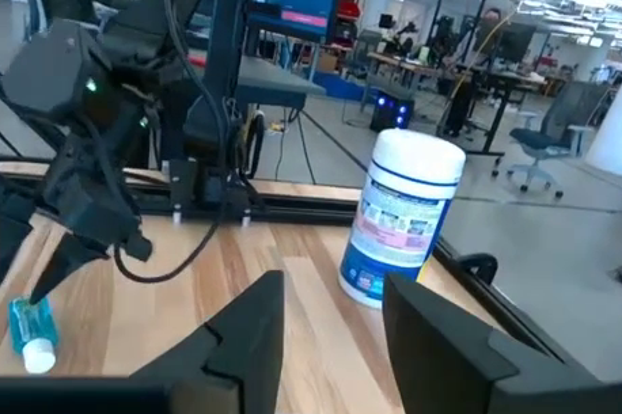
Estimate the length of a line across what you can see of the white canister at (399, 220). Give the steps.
Physical size ≈ 10.0 cm
Endpoints: (358, 209), (439, 232)
Apparent size = √((439 - 358)² + (232 - 209)²) = 84 px
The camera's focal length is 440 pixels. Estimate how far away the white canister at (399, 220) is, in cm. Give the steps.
Distance = focal length × physical size / apparent size = 440 × 10.0 / 84 = 52.4 cm
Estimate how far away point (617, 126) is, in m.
5.266
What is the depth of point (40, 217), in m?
0.604
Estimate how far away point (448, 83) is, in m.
5.236
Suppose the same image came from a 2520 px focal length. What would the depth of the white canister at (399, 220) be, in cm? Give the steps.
Distance = focal length × physical size / apparent size = 2520 × 10.0 / 84 = 300.0 cm
